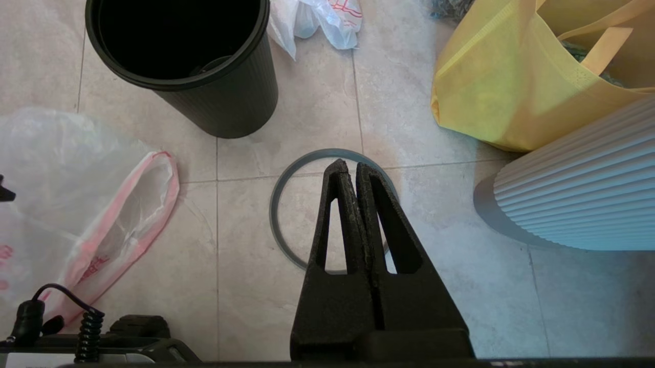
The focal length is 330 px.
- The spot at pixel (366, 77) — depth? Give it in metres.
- The spot at pixel (366, 77) sits about 0.716 metres away.
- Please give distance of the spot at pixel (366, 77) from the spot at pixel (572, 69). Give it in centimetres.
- Around 41.0 centimetres.
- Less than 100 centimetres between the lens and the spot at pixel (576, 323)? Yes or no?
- Yes.
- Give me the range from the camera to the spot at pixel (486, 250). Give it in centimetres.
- The camera is 64.4 centimetres from the spot at pixel (486, 250).
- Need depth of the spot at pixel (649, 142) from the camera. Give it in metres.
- The camera is 0.288 metres from the spot at pixel (649, 142).
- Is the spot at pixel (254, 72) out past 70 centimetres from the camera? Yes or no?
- No.
